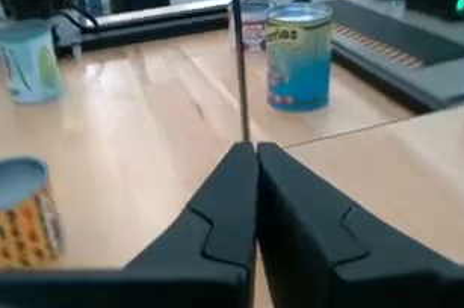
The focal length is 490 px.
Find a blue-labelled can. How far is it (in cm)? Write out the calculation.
Position in the image: (298, 20)
Edges: (299, 3), (299, 110)
Size in the image = 110 − 3 = 107 px
Actual size ≈ 11.1 cm
Distance from the camera = focal length × actual size ÷ size in the image = 490 × 11.1 ÷ 107 = 50.8 cm
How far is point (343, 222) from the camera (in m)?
0.069
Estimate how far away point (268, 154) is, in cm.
9.8
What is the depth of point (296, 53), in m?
0.482
